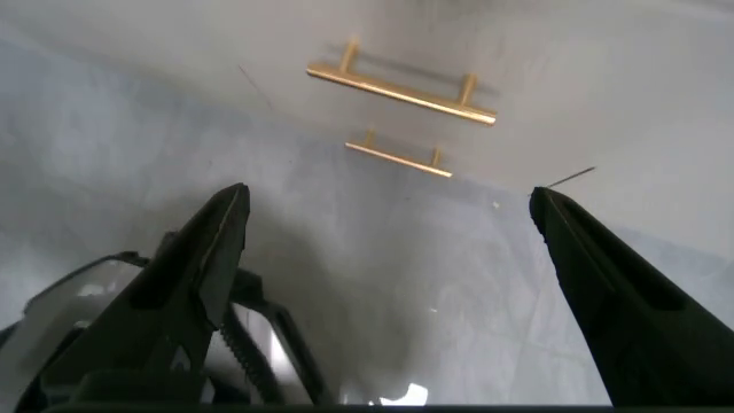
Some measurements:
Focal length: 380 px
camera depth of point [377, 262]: 0.689 metres.
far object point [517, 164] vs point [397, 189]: Point [397, 189].
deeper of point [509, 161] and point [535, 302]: Point [535, 302].
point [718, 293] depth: 0.649 metres.
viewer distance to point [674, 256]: 0.661 metres.
